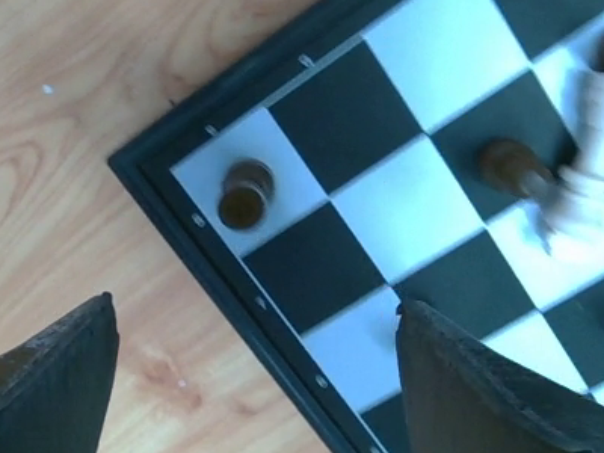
Question: Depth of the chessboard at (335, 117) from the viewer?
Answer: 7.9 inches

Question: What's the difference between how far the spot at pixel (157, 438) is and how far the spot at pixel (74, 358) is from the camera?
Answer: 5.9 inches

Question: How much farther off is the spot at pixel (124, 35) than the spot at pixel (74, 375)?
Answer: 4.1 inches

Question: The spot at pixel (597, 107) and the spot at pixel (56, 391): which one is nearer to the camera?
Answer: the spot at pixel (56, 391)

Question: What's the camera depth reading for the spot at pixel (308, 68)?
Answer: 7.7 inches

Question: Length of the straight line joining the chessboard at (335, 117) and the spot at pixel (74, 375)?
Answer: 4.7 inches

